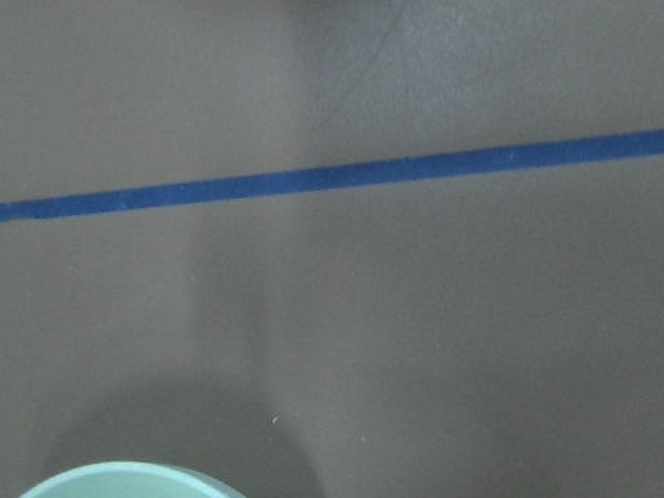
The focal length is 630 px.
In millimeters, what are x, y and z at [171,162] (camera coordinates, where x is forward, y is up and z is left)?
(285, 39, 72)

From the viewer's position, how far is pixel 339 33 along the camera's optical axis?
0.916ft

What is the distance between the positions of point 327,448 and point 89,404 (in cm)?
10.8

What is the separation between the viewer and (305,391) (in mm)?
260

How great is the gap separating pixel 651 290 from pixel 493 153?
8.0 centimetres

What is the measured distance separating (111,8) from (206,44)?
0.053 meters

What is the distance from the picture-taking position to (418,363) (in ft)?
0.831

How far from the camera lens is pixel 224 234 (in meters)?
0.276

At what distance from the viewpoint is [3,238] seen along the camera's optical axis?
0.295 meters

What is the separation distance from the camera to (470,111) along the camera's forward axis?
264mm

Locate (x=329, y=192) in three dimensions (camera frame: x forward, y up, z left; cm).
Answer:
(27.0, 2.4, 0.1)

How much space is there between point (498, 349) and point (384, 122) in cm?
10.5

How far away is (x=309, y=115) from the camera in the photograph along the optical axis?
10.87 inches

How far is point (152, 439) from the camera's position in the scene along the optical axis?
0.881ft

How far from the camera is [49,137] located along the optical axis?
0.298 metres

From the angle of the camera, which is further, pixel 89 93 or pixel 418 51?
pixel 89 93

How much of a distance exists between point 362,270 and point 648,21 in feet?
0.493

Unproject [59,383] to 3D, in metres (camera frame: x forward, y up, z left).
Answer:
(0.280, -0.061, 0.123)

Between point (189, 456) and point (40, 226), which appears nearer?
point (189, 456)

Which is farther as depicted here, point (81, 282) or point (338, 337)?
point (81, 282)

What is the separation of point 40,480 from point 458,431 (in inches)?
7.29
